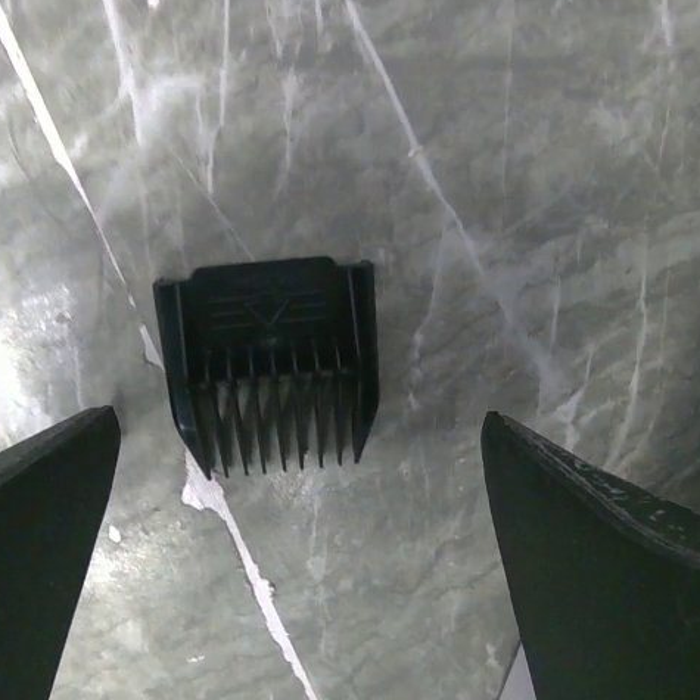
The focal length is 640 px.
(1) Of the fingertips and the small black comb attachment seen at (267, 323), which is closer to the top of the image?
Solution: the small black comb attachment seen at (267, 323)
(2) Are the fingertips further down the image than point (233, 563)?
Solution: no
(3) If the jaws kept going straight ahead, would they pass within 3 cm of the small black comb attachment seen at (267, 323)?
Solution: yes
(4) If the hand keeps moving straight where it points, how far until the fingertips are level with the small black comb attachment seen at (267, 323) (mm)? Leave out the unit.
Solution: 18
